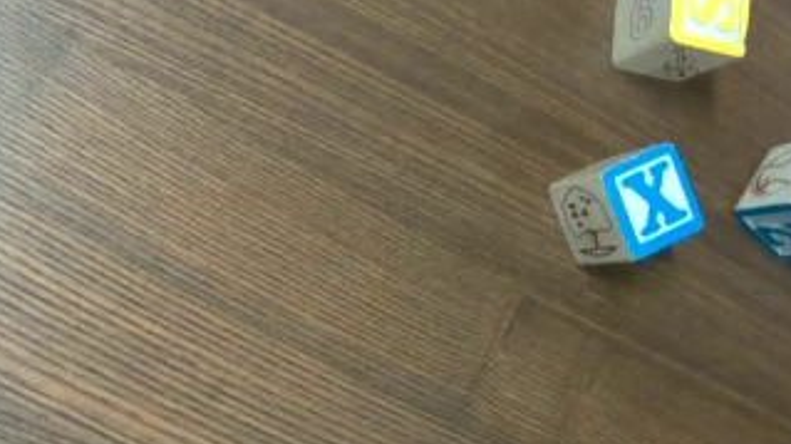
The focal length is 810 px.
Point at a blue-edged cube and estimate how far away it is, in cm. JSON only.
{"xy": [626, 202], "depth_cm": 24.6}
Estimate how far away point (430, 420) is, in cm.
26.0
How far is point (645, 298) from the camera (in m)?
0.283
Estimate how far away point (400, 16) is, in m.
0.266
